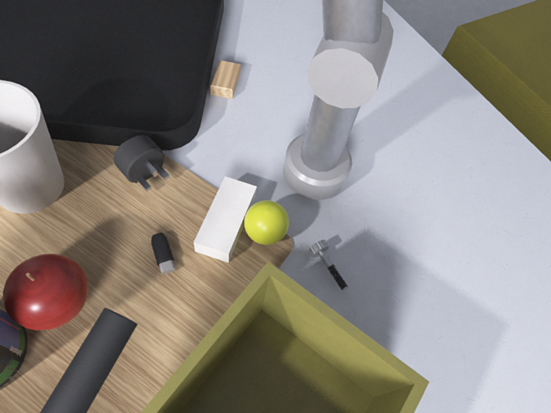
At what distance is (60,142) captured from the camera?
1.446ft

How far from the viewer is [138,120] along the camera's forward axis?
46.2cm

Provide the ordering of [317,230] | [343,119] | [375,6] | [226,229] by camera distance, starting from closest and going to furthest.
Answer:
[375,6], [343,119], [226,229], [317,230]

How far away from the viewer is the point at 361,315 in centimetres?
37.9

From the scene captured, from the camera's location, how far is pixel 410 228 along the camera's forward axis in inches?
17.02

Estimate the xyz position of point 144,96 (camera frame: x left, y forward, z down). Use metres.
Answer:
(0.155, 0.482, -0.130)

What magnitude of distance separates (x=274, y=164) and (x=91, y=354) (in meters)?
0.283

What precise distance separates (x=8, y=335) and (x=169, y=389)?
0.145 meters

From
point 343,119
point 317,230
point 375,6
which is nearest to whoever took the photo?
point 375,6

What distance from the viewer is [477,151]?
497 mm

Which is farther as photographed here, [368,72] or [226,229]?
[226,229]

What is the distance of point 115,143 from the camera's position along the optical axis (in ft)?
1.450

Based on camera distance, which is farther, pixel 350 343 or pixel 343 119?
pixel 343 119

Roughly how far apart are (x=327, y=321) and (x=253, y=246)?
0.136 metres

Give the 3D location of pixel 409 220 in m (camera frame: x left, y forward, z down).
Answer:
(-0.144, 0.437, 0.015)

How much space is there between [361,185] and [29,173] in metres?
0.323

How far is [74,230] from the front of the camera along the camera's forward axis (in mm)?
391

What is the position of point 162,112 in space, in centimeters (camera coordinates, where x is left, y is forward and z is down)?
(13.1, 47.2, -10.9)

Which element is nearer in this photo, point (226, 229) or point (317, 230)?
point (226, 229)

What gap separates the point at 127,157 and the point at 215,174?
0.303 ft

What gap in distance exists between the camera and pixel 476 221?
0.445 meters

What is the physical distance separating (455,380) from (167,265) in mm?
276

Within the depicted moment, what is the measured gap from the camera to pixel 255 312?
13.64 inches
